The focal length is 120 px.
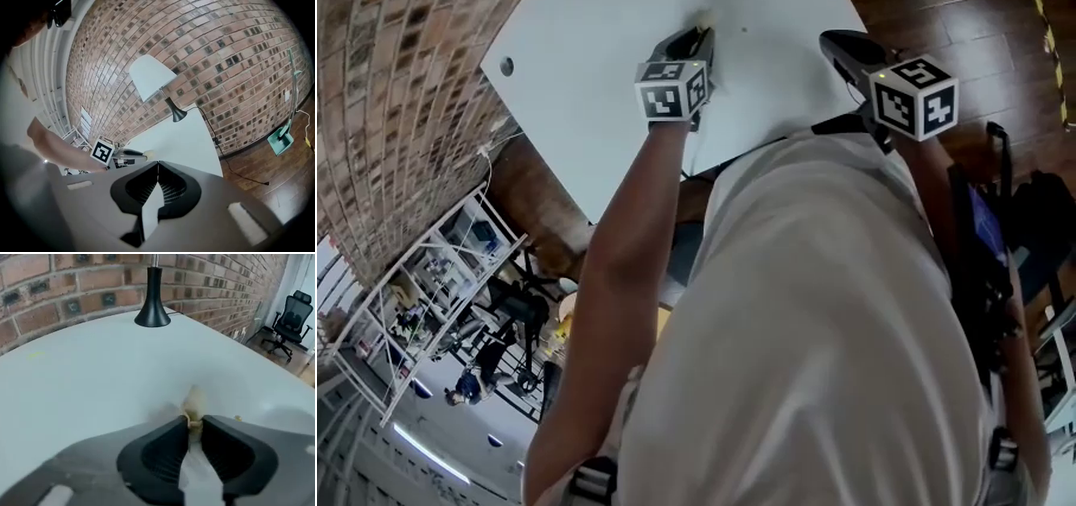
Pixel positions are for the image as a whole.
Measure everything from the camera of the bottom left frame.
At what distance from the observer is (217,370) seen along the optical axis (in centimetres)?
18.3

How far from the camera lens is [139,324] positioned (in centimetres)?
28.7

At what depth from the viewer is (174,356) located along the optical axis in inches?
8.18

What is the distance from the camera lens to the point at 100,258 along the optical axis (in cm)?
20.9

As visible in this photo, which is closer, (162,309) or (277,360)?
(162,309)

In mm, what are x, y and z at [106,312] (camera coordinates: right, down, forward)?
(-159, -184, 321)

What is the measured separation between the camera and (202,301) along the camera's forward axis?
19.06 inches

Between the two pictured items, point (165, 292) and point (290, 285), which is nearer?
point (165, 292)

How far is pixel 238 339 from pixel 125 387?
4.851ft

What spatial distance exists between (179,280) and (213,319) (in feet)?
1.282

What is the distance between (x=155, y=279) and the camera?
22.1 centimetres

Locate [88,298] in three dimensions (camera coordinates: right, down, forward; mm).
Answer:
(-192, -200, 268)

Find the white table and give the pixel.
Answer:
[75,379]

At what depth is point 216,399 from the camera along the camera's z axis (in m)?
0.149

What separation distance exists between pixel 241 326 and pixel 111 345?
1.326m

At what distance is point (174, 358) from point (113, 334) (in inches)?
6.07

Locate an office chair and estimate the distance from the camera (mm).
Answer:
(292, 317), 1030 mm

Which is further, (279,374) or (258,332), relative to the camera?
(258,332)

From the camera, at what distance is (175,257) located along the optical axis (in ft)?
0.923
